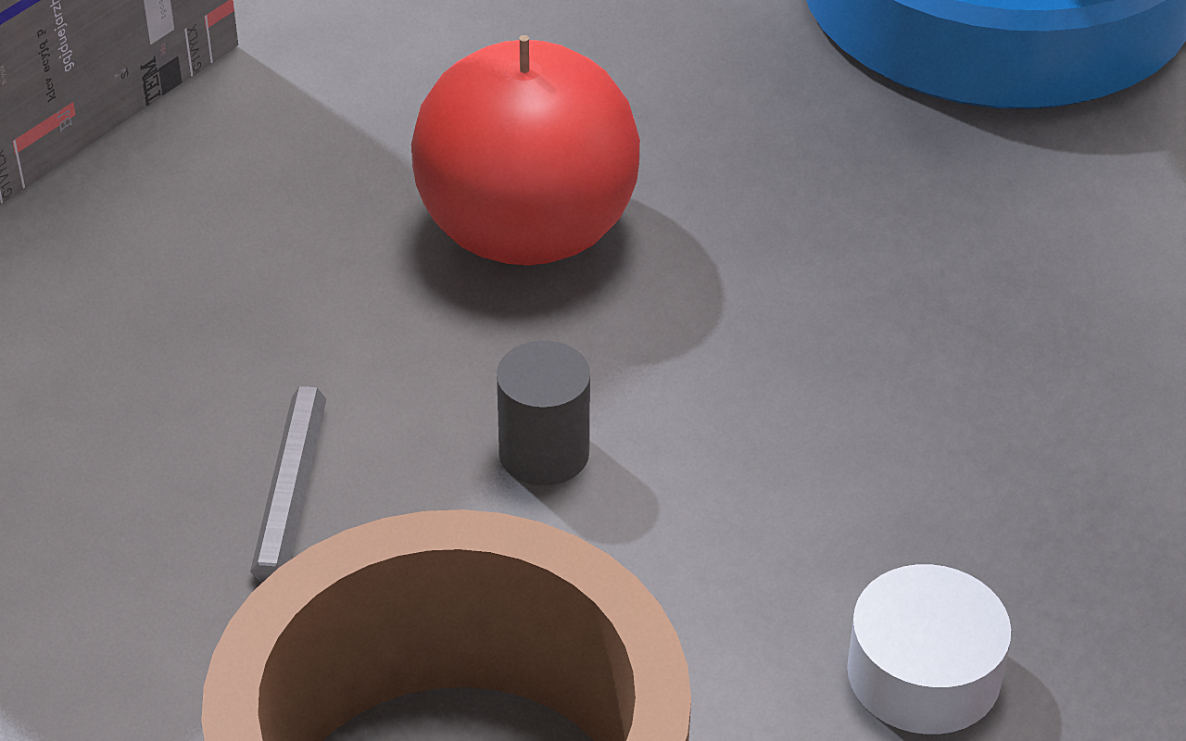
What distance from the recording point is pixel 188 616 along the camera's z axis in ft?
1.870

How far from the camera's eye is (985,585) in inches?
21.87

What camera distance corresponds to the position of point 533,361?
0.590 m

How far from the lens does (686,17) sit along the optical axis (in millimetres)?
732

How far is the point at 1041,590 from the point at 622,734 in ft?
0.377

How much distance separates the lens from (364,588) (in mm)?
523

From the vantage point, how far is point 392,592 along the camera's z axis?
528mm

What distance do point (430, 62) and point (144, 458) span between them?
169mm

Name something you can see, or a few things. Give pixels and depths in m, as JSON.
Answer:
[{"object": "cap", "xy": [928, 648], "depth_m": 0.543}]

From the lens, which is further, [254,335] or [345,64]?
[345,64]

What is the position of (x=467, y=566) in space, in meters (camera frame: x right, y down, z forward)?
(-0.027, 0.042, 0.526)

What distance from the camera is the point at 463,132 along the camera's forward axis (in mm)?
619

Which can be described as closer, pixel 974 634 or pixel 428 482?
pixel 974 634

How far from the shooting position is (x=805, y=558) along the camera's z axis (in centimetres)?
58.4

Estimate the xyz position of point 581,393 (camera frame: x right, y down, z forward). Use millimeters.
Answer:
(-3, 5, 583)

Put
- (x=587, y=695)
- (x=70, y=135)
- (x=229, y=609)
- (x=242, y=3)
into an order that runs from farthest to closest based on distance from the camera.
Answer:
(x=242, y=3) > (x=70, y=135) > (x=229, y=609) > (x=587, y=695)

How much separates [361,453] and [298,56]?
0.160 meters

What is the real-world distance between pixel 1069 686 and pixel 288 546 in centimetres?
18.4
